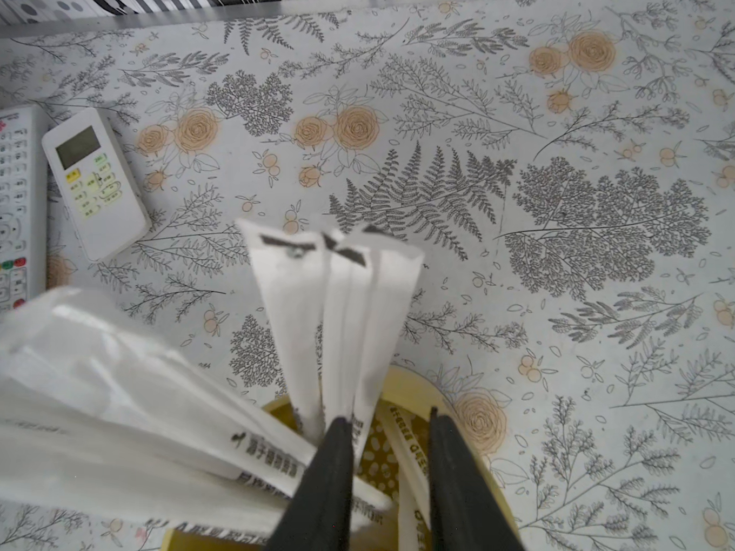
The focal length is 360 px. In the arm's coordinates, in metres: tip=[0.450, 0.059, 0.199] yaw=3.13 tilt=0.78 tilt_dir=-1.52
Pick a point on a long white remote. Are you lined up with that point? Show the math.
Long white remote: at (12, 180)
Going straight down, the gripper lands at: (408, 385)
Gap right in the picture: about -0.333 m
Gap up in the picture: about 0.147 m
Picture right, in the arm's axes = (cos(yaw), sin(yaw)) = (cos(3.13), sin(3.13)) = (-1.000, 0.012)
Picture up, in the arm's axes = (-sin(yaw), cos(yaw)) = (-0.012, -1.000)
Move = gap right * picture right + gap up * picture up = -0.333 * (-1.000, 0.012) + 0.147 * (-0.012, -1.000) = (0.331, -0.151) m
New position = tip + move = (0.450, 0.059) + (0.331, -0.151) = (0.781, -0.092) m
Distance to move = sqrt(0.331^2 + (-0.151)^2) = 0.364 m
Lined up (within 0.02 m)? 0.364 >= 0.02, so no
